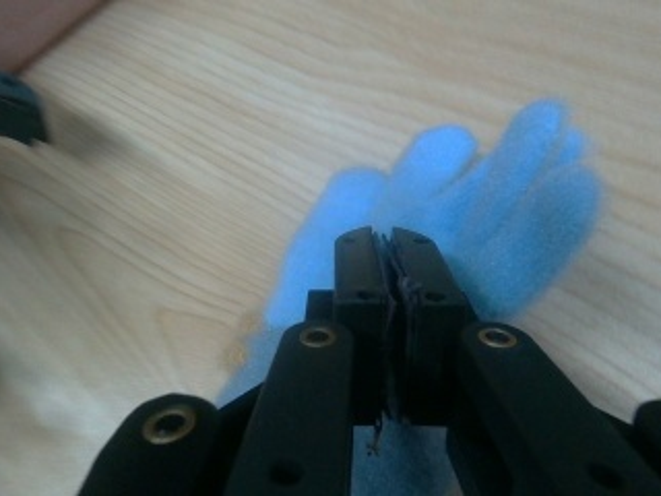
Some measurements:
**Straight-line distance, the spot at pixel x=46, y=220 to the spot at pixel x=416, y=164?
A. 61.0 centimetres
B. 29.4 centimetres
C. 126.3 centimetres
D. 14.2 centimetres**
D

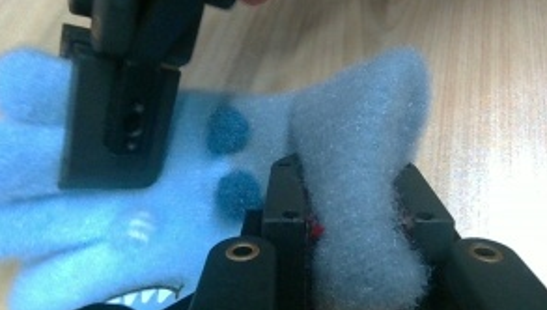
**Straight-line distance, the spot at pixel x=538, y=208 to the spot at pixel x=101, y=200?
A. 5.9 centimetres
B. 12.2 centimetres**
B

